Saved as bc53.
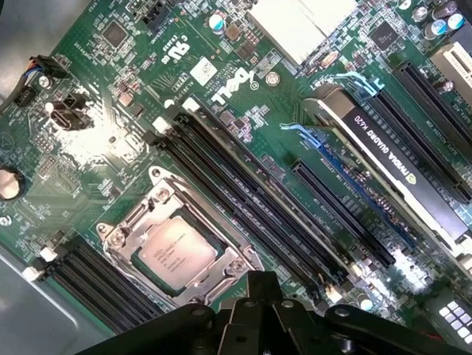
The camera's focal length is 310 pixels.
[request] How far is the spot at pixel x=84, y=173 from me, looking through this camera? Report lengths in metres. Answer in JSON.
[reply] {"result_m": 0.208}
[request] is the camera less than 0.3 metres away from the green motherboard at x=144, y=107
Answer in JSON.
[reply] {"result": true}
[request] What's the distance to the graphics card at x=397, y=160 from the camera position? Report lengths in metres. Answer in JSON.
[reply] {"result_m": 0.124}
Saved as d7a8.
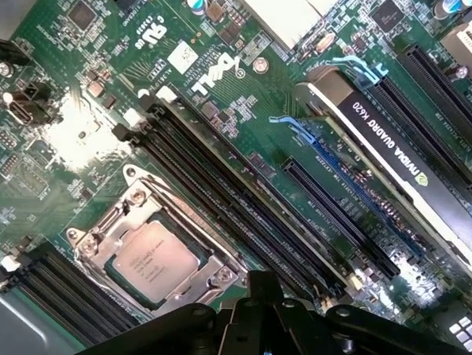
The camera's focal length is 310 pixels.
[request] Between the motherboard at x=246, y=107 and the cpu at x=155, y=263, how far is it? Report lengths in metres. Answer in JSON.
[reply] {"result_m": 0.105}
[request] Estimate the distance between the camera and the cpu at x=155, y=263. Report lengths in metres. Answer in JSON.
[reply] {"result_m": 0.185}
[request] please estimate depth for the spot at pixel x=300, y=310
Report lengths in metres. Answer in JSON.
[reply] {"result_m": 0.101}
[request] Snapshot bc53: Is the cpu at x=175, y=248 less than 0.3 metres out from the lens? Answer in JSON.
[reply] {"result": true}
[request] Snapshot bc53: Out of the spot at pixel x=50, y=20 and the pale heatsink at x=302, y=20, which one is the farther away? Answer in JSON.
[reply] {"result": "spot at pixel x=50, y=20"}
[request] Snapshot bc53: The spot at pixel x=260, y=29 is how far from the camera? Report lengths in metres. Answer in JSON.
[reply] {"result_m": 0.179}
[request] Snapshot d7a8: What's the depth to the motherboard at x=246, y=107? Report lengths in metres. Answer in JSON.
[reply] {"result_m": 0.171}
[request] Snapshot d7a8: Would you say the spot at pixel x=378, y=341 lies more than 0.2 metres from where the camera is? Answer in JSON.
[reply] {"result": false}
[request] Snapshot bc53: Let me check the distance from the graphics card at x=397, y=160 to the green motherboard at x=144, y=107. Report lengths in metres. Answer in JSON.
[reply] {"result_m": 0.147}
